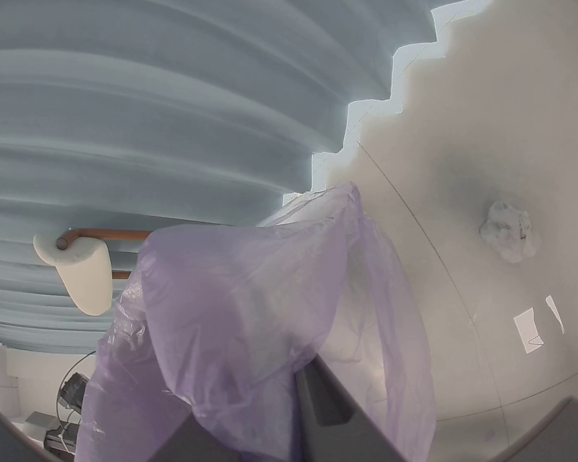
- depth of the surface at (x=368, y=126)
[mm] Leave out the unit.
= 539
- depth of the surface at (x=157, y=140)
[mm] Leave out the unit.
= 394
- Distance of the surface at (x=374, y=201) from the lens? [mm] Leave out the unit.
= 524
- Find the distance between the surface at (x=272, y=95) and the camera. [mm] Leave out the unit.
= 403
